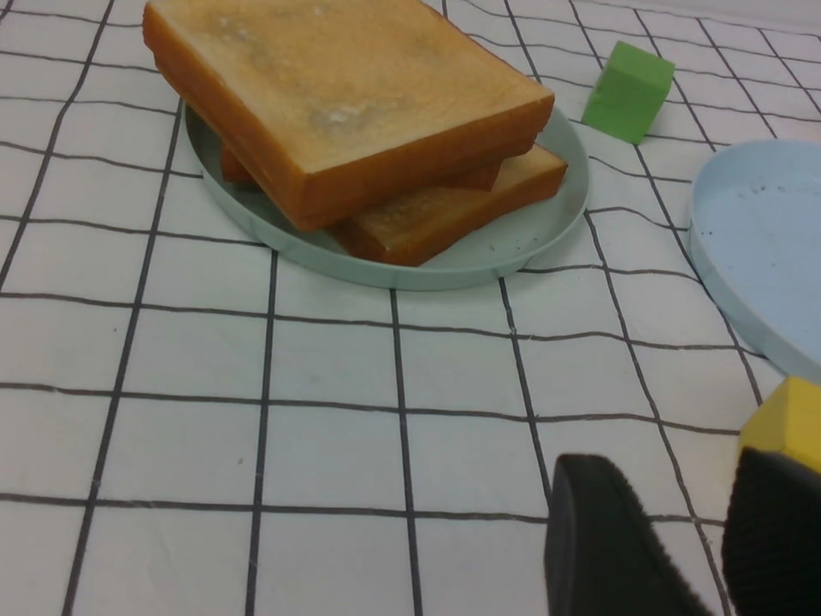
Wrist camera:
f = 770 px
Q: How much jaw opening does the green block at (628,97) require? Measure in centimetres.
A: Approximately 3.5 centimetres.
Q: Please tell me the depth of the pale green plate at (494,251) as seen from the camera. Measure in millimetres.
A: It's about 326 millimetres away.
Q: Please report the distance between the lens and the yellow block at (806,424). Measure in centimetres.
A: Its depth is about 24.6 centimetres.
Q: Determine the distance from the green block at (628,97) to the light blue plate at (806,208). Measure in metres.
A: approx 0.108 metres
